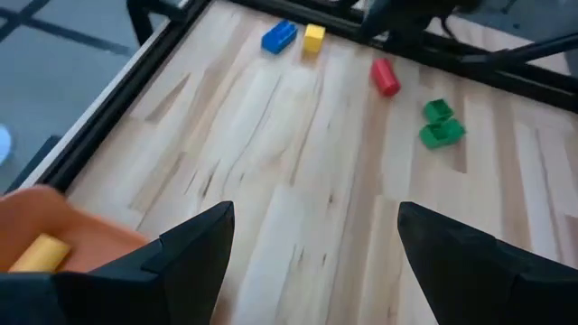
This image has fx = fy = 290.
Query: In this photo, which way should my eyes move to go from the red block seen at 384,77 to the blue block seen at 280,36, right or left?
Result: left
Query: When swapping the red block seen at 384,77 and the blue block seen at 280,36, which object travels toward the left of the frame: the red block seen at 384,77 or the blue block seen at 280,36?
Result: the red block
